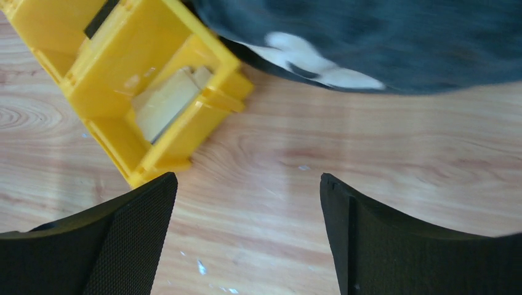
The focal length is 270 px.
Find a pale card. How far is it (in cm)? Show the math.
Position in the image: (163, 101)
Edge pixels: (139, 127), (191, 68)
Apparent span = √((191 − 139)² + (127 − 68)²) = 79 px
Physical span ≈ 9.2 cm
Distance from the camera = focal length × physical span ÷ apparent span = 270 × 9.2 ÷ 79 = 31.4 cm
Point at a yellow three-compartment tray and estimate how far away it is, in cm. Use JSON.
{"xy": [184, 132], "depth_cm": 23.3}
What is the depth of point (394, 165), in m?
0.233
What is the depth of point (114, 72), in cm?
26.2
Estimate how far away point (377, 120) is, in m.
0.238
